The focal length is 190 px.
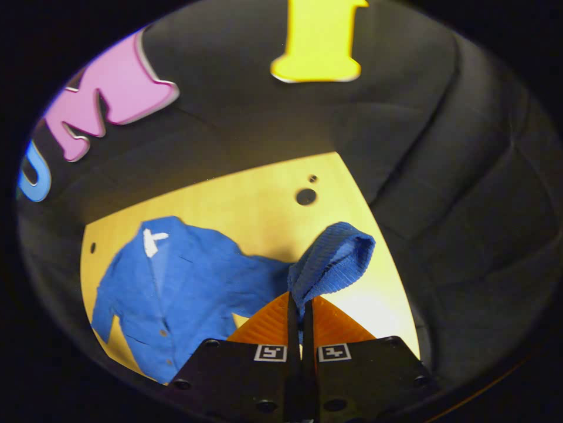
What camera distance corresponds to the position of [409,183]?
24.13 inches

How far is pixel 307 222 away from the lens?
0.42 m

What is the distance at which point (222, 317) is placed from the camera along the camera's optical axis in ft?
1.02

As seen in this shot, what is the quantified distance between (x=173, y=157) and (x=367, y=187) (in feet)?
2.46

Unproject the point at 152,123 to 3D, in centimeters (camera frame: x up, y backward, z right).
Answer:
(19.0, -25.7, -24.7)

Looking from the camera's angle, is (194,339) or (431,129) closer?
(194,339)

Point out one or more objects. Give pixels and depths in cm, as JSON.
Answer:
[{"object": "yellow table", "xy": [240, 205], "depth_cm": 46.2}, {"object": "blue buttoned cardigan", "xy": [175, 288], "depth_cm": 34.6}]

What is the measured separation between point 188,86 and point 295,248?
407 mm

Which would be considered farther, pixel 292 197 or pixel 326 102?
pixel 292 197

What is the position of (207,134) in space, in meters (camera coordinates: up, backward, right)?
(0.181, -0.338, -0.153)

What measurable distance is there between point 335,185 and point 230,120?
307mm

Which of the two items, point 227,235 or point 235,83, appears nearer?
point 235,83

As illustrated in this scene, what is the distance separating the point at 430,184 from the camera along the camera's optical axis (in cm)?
52.6

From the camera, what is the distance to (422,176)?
0.54 metres

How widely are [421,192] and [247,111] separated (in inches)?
26.84

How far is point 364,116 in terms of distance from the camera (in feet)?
1.17

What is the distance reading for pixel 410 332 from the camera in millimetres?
246

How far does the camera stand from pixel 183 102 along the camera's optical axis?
24.1cm
